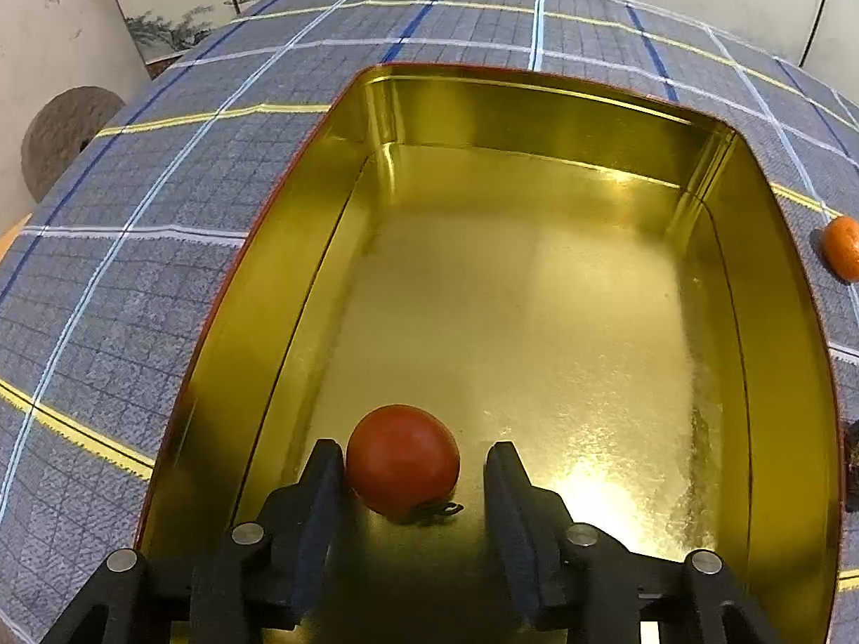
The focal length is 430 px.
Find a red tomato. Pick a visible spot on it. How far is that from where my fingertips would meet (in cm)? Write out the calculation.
Where the fingertips would meet: pixel (410, 450), depth ≈ 13.1 cm
Red tomato: pixel (404, 461), depth ≈ 10.8 cm
Ahead = object depth - fingertip depth = 10.8 - 13.1 = -2.3 cm
Right of the fingertips ≈ -0.2 cm
Down from the fingertips ≈ -0.3 cm
Total distance = √(ahead² + right² + down²) = √((-2.3)² + (-0.2)² + (-0.3)²) = 2.3 cm
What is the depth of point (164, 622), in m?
0.061
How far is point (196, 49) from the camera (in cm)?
33.6
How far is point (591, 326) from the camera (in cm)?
15.0
